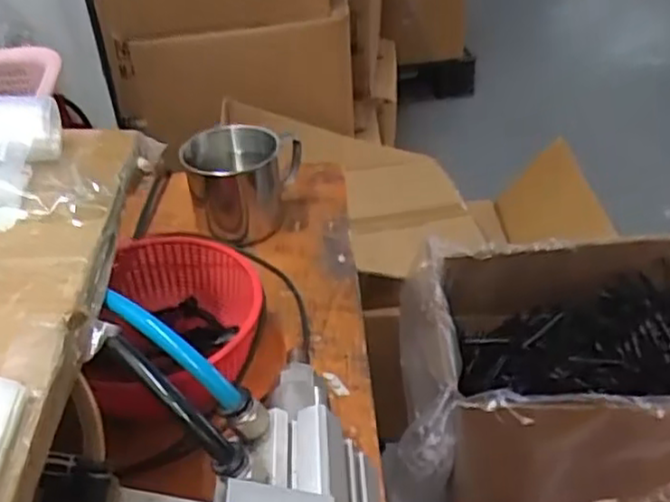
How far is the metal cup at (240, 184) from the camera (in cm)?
53.8
